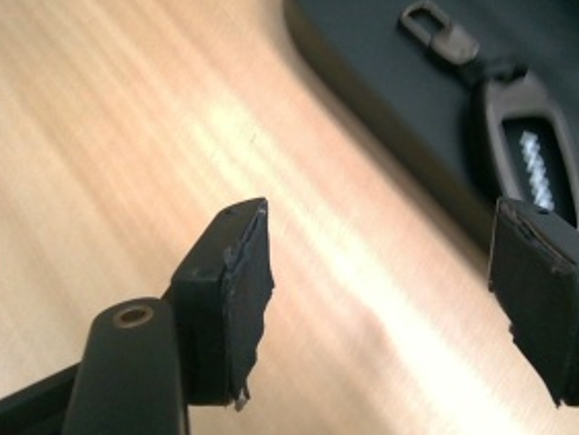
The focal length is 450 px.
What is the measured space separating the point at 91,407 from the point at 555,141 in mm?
192

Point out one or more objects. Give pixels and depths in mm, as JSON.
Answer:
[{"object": "key fob", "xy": [526, 149], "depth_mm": 177}]

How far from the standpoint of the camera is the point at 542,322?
7.6 cm

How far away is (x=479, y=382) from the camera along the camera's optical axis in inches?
6.35

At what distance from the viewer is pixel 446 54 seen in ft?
0.671

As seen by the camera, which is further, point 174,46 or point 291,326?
point 174,46

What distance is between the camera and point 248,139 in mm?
198

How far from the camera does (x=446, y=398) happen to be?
16.0cm

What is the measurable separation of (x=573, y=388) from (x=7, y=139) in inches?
8.61

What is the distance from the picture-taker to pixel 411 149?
176 mm

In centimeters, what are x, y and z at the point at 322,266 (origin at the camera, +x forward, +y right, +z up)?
(17.8, 1.3, -1.9)

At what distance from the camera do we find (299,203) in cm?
18.7

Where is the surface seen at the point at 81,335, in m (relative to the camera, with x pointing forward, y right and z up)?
(0.172, -0.074, -0.042)

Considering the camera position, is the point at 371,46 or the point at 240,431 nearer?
the point at 240,431

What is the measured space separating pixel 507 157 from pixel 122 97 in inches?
6.63

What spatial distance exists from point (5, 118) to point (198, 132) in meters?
0.082

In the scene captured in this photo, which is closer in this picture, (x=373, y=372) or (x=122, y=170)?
(x=373, y=372)

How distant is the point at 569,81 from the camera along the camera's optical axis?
0.671 feet
